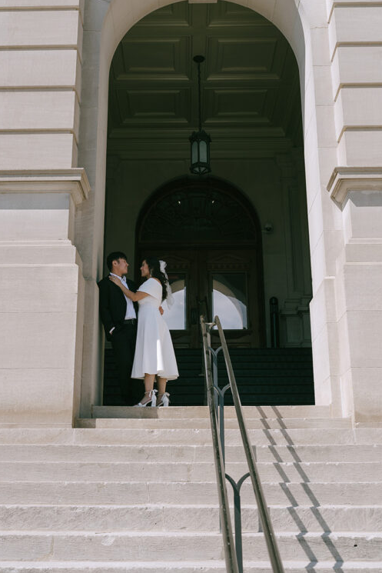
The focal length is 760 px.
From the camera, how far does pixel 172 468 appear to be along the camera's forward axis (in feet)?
19.6

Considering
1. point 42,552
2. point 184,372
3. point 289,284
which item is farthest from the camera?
point 289,284

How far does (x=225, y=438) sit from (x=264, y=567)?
2274mm

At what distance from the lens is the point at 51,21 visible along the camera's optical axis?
9112 mm

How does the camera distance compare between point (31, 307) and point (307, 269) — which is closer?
point (31, 307)

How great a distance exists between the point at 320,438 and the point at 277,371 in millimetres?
4854

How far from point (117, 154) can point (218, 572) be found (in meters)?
13.7

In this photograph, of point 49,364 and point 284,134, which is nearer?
point 49,364

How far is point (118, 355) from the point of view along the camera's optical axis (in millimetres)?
8762

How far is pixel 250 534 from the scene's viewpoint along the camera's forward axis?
5.15m

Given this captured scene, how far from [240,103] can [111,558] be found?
13242 millimetres

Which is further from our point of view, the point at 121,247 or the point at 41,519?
the point at 121,247

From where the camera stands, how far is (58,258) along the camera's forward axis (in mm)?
8029

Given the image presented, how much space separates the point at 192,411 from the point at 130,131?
10.8 m

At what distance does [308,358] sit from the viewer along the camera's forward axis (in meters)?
12.4

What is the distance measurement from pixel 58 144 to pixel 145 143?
9002mm

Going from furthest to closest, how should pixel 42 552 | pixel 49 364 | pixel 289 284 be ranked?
pixel 289 284 → pixel 49 364 → pixel 42 552

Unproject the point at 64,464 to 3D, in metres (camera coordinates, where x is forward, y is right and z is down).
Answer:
(6.08, -1.00, 1.41)

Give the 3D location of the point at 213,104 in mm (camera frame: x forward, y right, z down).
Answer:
(16752, 496, -4028)

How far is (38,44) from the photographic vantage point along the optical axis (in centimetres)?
901

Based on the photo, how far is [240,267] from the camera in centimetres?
1694

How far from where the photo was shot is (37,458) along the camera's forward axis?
6.41m

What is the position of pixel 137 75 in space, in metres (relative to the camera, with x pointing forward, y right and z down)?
(15.57, -1.10, -4.36)
